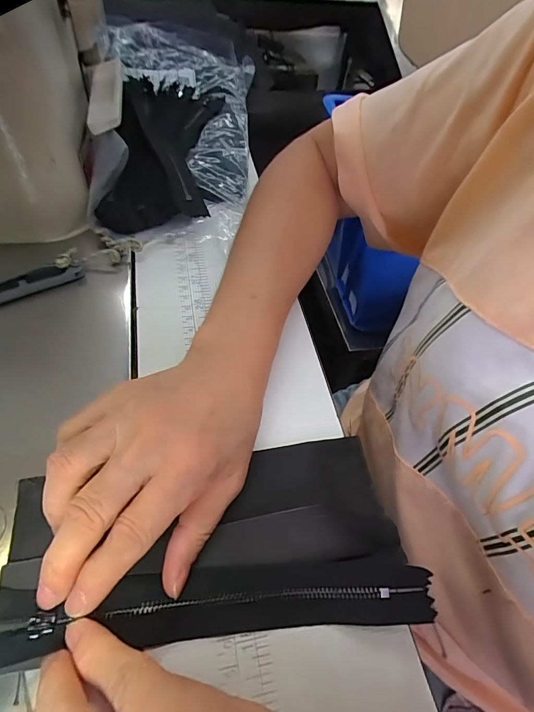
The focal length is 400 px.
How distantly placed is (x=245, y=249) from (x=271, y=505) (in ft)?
0.551

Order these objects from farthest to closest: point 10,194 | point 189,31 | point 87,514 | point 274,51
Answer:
point 274,51 → point 189,31 → point 10,194 → point 87,514

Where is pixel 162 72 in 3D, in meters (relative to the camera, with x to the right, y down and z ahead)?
(-0.113, -0.307, 0.432)

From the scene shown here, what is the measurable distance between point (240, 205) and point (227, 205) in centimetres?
1.2

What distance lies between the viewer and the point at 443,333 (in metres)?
0.217

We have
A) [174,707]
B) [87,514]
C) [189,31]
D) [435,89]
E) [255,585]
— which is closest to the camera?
[174,707]

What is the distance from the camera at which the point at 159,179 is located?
0.330 m

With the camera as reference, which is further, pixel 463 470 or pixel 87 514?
pixel 463 470

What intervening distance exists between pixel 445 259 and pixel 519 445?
5.26 inches

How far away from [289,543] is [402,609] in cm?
5.7

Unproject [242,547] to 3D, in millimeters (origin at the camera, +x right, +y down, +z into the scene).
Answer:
(-12, 93, 193)

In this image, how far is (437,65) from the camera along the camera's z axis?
0.241m

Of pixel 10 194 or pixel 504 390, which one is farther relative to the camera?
pixel 10 194

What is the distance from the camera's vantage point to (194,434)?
17.5cm

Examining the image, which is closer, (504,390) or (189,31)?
(504,390)

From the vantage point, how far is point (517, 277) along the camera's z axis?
0.615 ft

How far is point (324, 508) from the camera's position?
0.202 metres

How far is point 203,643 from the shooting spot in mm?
173

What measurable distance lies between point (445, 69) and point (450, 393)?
0.617 feet

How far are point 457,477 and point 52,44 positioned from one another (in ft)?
1.236

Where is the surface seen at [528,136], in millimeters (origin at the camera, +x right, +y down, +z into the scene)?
(133, -112, 203)

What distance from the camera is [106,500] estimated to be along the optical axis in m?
0.163

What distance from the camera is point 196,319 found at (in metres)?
0.283
